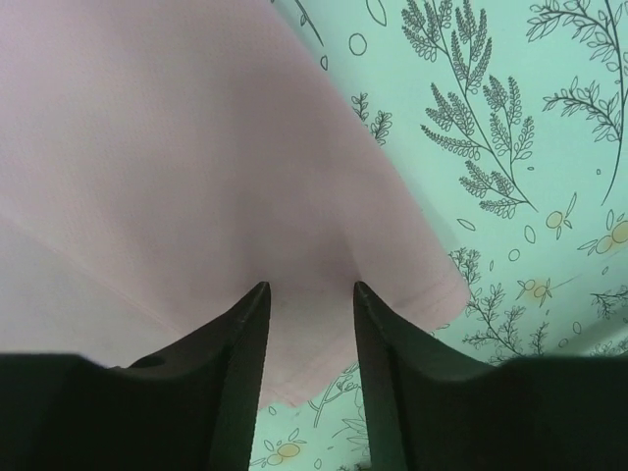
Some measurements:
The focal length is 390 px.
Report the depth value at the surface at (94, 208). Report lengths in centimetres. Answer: Roughly 12.7 cm
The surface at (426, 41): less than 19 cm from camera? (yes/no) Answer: Yes
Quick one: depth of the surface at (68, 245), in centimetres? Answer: Roughly 13.2 cm
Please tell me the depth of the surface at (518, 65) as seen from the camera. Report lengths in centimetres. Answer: Roughly 13.4 cm
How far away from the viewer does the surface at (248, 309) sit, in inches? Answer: Roughly 4.3 in
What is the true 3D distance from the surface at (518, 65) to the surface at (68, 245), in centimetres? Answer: Roughly 16.9 cm
